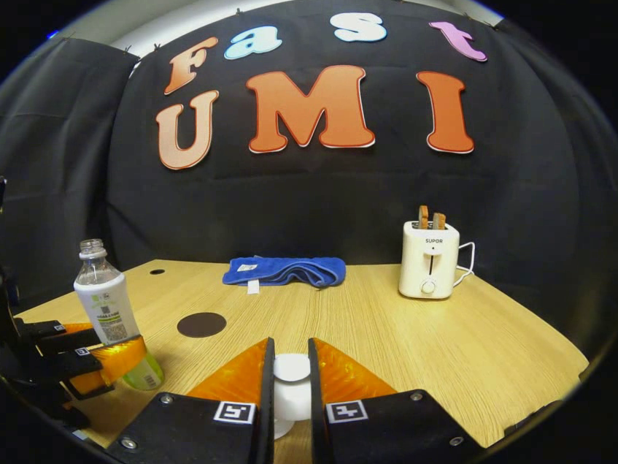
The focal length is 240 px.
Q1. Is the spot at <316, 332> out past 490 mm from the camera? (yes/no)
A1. No.

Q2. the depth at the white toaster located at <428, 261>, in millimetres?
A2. Roughly 428 mm.

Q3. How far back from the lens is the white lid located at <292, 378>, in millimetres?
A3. Roughly 103 mm.

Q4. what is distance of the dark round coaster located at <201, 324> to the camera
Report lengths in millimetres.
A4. Roughly 375 mm.

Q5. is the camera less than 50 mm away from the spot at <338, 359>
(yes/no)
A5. No.

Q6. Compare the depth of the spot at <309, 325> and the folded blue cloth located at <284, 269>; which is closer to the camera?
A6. The spot at <309, 325>.

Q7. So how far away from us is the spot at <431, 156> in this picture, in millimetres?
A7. Roughly 550 mm.

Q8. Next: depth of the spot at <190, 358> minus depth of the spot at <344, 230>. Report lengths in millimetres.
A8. Roughly -403 mm.

